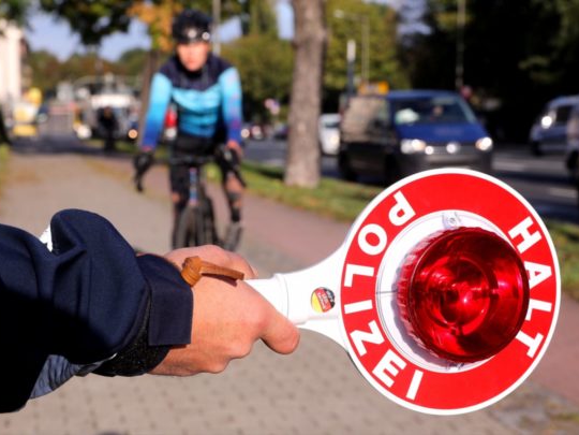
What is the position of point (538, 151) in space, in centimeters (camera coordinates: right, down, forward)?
(903, -237, 3882)

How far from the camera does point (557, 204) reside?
1863cm

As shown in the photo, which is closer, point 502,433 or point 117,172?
point 502,433

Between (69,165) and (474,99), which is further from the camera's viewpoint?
(474,99)

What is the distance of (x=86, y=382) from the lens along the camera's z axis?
19.7ft

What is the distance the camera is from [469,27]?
58.9 metres

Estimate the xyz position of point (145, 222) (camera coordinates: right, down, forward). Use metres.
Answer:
(-1.90, 0.07, 14.12)

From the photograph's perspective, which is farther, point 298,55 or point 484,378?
point 298,55

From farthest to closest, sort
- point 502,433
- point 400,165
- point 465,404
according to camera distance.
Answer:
point 400,165 → point 502,433 → point 465,404

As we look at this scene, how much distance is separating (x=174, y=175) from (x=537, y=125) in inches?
1293

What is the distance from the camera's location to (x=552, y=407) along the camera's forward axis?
543cm

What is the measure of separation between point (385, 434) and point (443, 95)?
15498 mm

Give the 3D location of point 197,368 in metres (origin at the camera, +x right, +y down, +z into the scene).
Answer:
(-0.13, 0.21, 1.49)

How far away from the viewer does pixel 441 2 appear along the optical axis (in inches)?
2591

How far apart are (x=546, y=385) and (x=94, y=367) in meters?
4.82

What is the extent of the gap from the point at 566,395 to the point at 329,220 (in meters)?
9.43

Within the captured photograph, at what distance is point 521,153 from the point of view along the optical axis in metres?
42.7

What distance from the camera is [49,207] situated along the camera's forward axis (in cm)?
1647

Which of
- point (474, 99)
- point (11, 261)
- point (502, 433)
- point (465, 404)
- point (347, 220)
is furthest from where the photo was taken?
point (474, 99)

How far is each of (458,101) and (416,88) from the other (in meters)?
46.8

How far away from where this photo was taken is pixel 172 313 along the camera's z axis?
143 cm

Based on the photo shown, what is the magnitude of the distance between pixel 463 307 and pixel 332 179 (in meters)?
22.8

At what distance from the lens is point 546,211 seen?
17223 millimetres
